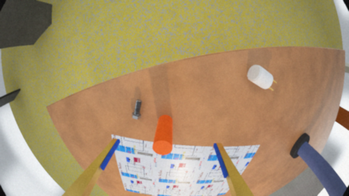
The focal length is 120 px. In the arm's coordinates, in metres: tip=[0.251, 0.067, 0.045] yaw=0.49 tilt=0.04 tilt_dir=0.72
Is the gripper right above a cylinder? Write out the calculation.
Cylinder: pixel (163, 135)
Going straight down, the gripper lands at: (167, 114)
Error right in the image ~ -0.003 m
Error up in the image ~ -0.002 m
Image right, in the arm's axes = (cos(yaw), sin(yaw)) = (cos(0.49), sin(0.49)) = (0.882, 0.471)
Image up, in the arm's axes = (-sin(yaw), cos(yaw)) = (-0.471, 0.882)
Move = error right * image right + error up * image up = -0.003 * (0.882, 0.471) + (-0.002) * (-0.471, 0.882) = (-0.002, -0.003) m
Goal = tip + move = (0.251, 0.067) + (-0.002, -0.003) = (0.249, 0.064) m
Length of the move = sqrt((-0.002)**2 + (-0.003)**2) = 0.004 m
Lined up (within 0.02 m)? 0.004 < 0.02, so yes
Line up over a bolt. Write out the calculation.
Bolt: pixel (137, 113)
Going straight down, the gripper lands at: (167, 114)
Error right in the image ~ -0.043 m
Error up in the image ~ 0.005 m
Image right, in the arm's axes = (cos(yaw), sin(yaw)) = (cos(0.49), sin(0.49)) = (0.882, 0.471)
Image up, in the arm's axes = (-sin(yaw), cos(yaw)) = (-0.471, 0.882)
Move = error right * image right + error up * image up = -0.043 * (0.882, 0.471) + 0.005 * (-0.471, 0.882) = (-0.040, -0.016) m
Goal = tip + move = (0.251, 0.067) + (-0.040, -0.016) = (0.211, 0.051) m
Length of the move = sqrt((-0.040)**2 + (-0.016)**2) = 0.043 m
Lined up already (within 0.02 m)? 0.043 >= 0.02, so no
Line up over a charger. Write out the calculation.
Charger: pixel (261, 76)
Going straight down, the gripper lands at: (167, 114)
Error right in the image ~ 0.118 m
Error up in the image ~ 0.064 m
Image right, in the arm's axes = (cos(yaw), sin(yaw)) = (cos(0.49), sin(0.49)) = (0.882, 0.471)
Image up, in the arm's axes = (-sin(yaw), cos(yaw)) = (-0.471, 0.882)
Move = error right * image right + error up * image up = 0.118 * (0.882, 0.471) + 0.064 * (-0.471, 0.882) = (0.074, 0.112) m
Goal = tip + move = (0.251, 0.067) + (0.074, 0.112) = (0.325, 0.179) m
Length of the move = sqrt(0.074**2 + 0.112**2) = 0.134 m
Lined up already (within 0.02 m)? 0.134 >= 0.02, so no
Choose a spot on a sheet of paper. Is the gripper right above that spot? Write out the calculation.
Sheet of paper: pixel (176, 168)
Going straight down, the gripper lands at: (167, 114)
Error right in the image ~ 0.015 m
Error up in the image ~ -0.123 m
Image right, in the arm's axes = (cos(yaw), sin(yaw)) = (cos(0.49), sin(0.49)) = (0.882, 0.471)
Image up, in the arm's axes = (-sin(yaw), cos(yaw)) = (-0.471, 0.882)
Move = error right * image right + error up * image up = 0.015 * (0.882, 0.471) + (-0.123) * (-0.471, 0.882) = (0.071, -0.101) m
Goal = tip + move = (0.251, 0.067) + (0.071, -0.101) = (0.322, -0.034) m
Length of the move = sqrt(0.071**2 + (-0.101)**2) = 0.123 m
Lined up (within 0.02 m)? 0.123 >= 0.02, so no
